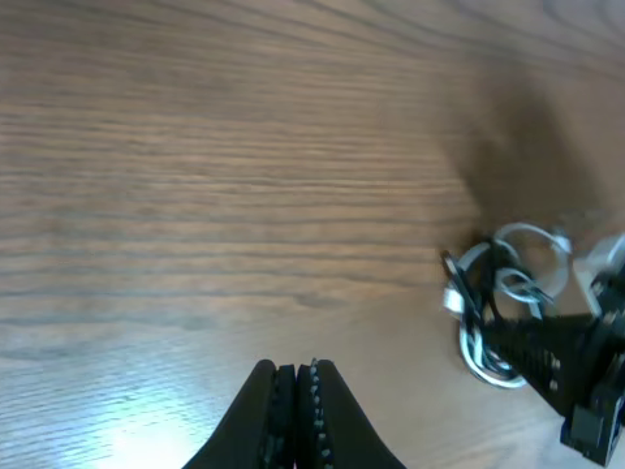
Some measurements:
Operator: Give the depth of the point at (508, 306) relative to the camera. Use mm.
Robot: 414 millimeters, roughly.
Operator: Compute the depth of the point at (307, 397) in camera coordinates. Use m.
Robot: 0.08 meters from the camera.
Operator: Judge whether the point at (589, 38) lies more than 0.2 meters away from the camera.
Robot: Yes.
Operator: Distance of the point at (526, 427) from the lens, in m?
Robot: It's roughly 0.44 meters from the lens.
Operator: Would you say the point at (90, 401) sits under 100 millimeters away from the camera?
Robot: No.
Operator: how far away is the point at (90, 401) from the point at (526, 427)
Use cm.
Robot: approx 42 centimeters
